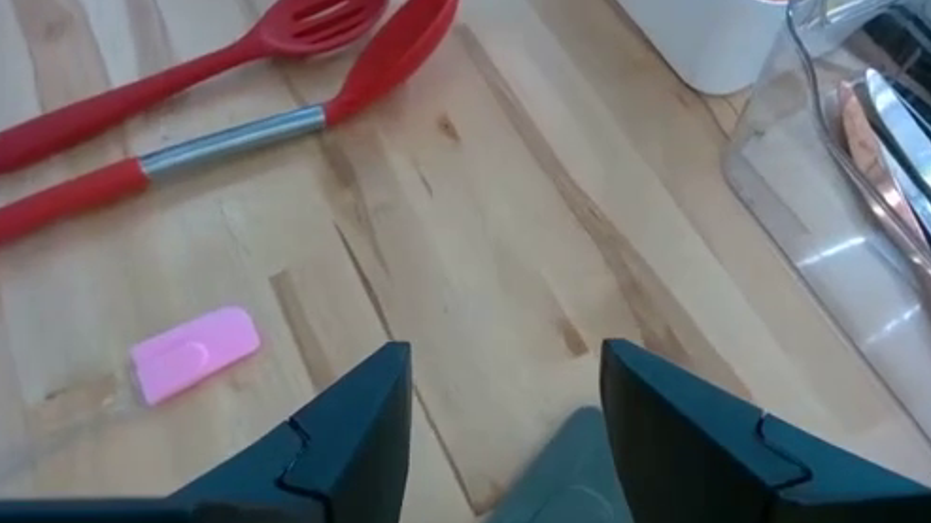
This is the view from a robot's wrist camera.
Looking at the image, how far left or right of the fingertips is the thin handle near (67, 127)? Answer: left: 0.237 m
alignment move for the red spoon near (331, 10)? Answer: left: 0.092 m, up: 0.072 m
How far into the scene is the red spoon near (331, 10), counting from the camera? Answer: 0.387 m
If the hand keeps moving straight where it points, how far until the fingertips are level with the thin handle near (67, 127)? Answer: 0.262 m
